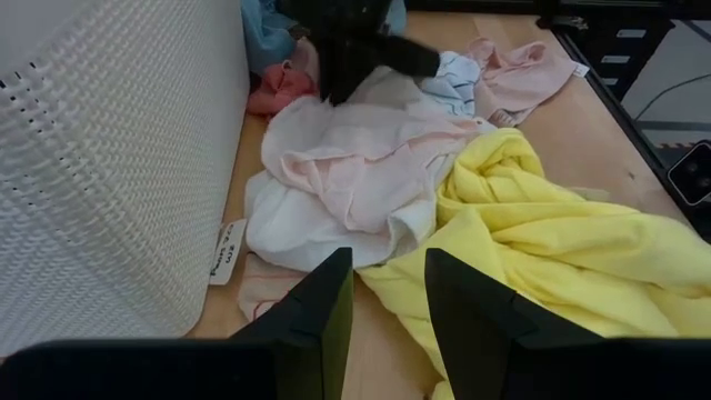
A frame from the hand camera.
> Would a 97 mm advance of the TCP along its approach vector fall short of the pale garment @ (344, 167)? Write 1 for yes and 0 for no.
1
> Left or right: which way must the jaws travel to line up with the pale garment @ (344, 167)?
Left.
